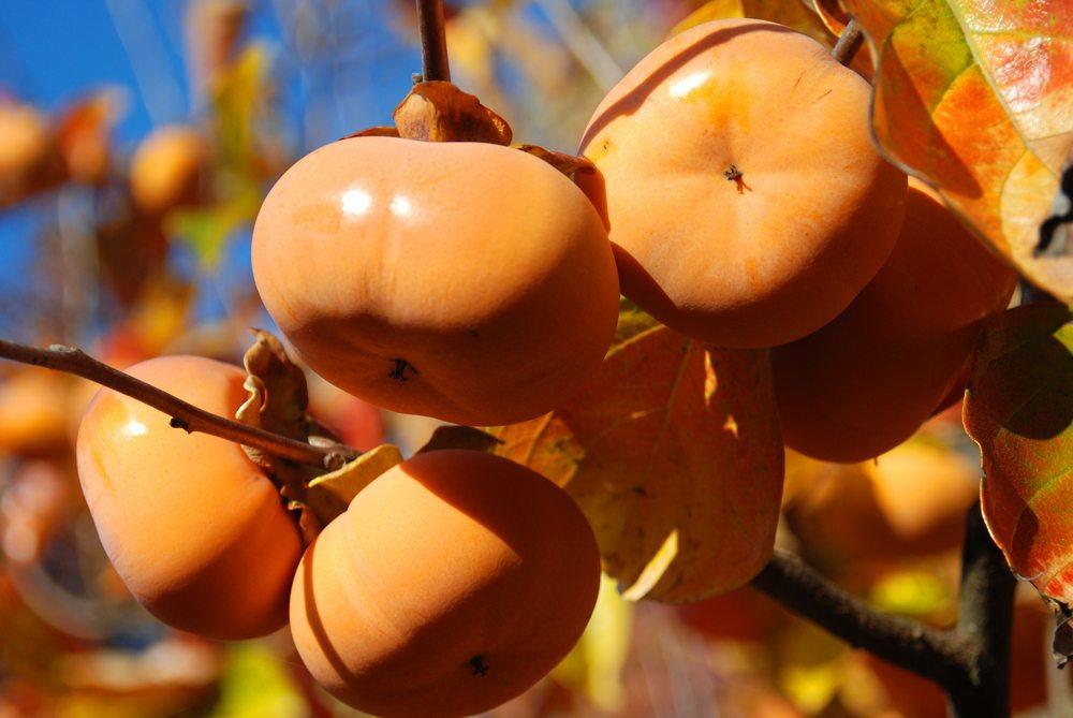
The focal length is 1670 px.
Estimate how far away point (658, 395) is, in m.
0.395
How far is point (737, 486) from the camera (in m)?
0.387
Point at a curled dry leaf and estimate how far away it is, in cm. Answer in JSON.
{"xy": [667, 460], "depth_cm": 39.8}
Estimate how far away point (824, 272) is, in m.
0.322
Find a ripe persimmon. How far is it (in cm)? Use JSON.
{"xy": [437, 276], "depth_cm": 30.5}
